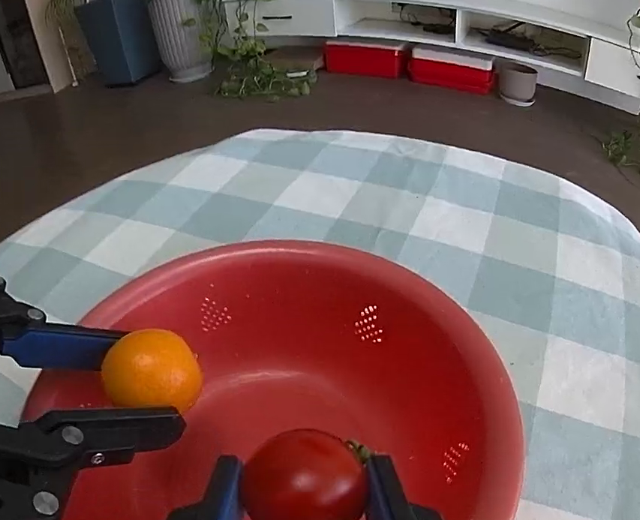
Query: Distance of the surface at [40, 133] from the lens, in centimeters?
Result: Estimated at 201.2 cm.
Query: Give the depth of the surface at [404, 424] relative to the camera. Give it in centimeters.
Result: 19.7 cm.
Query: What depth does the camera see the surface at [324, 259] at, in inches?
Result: I'd say 8.8 in.
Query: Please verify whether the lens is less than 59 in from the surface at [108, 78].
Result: Nope
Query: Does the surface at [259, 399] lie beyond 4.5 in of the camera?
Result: Yep
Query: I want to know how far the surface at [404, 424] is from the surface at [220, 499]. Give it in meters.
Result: About 0.125 m, straight-line.
